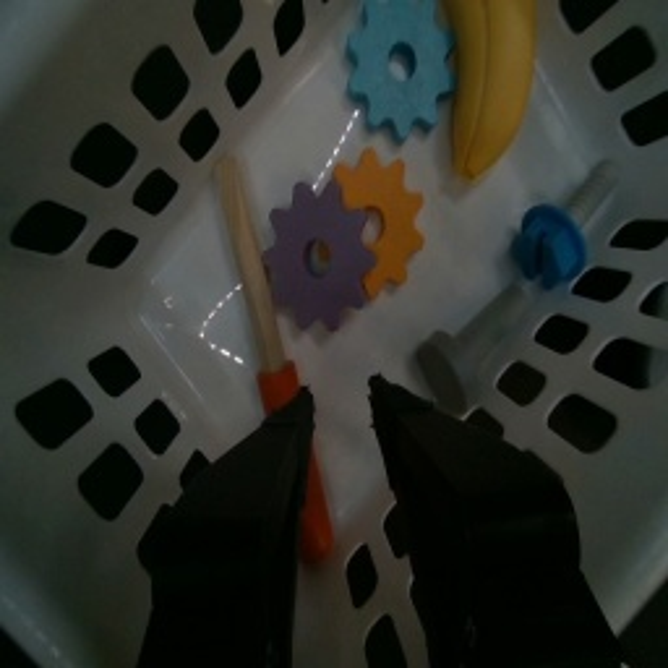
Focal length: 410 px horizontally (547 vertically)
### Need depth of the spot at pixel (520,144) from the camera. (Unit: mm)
Looks like 204 millimeters.

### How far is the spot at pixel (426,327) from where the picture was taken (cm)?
21 centimeters.

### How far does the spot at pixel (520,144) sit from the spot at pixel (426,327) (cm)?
roughly 8 centimeters

